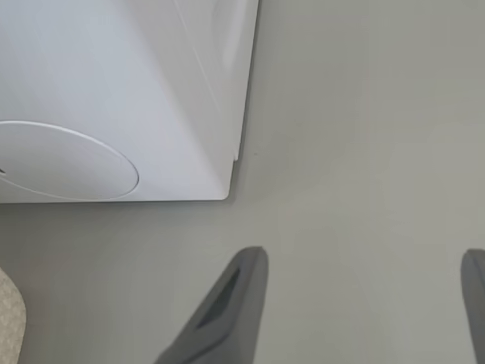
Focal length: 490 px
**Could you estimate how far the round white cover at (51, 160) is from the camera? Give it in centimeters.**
39.0 cm

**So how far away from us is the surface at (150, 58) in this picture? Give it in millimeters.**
291 mm

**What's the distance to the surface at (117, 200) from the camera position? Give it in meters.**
0.438 m

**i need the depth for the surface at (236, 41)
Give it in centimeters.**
47.6 cm

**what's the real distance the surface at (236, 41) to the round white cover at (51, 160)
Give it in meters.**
0.193 m

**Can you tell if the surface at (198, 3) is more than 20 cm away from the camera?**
yes

